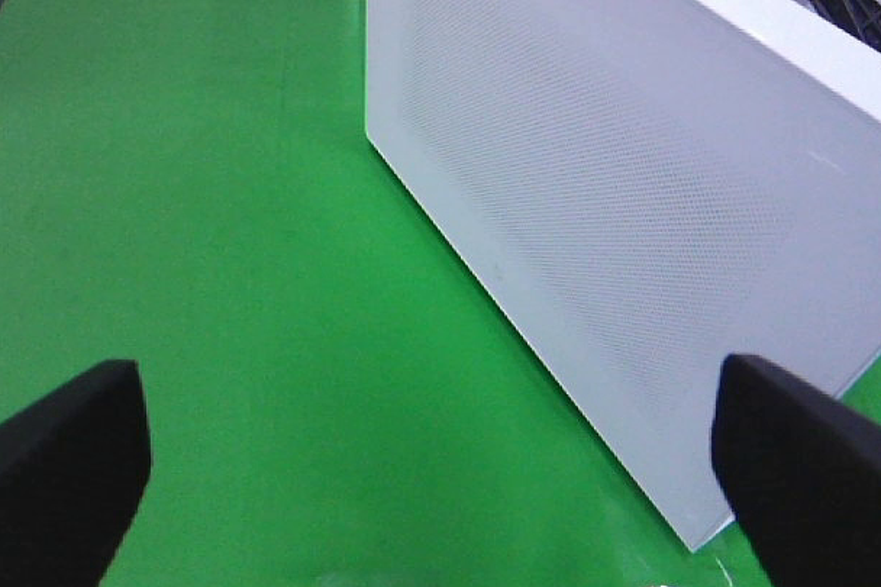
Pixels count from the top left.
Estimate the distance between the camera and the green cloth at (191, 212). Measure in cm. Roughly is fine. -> 50 centimeters.
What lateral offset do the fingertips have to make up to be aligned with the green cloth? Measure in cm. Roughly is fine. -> 16 centimeters left.
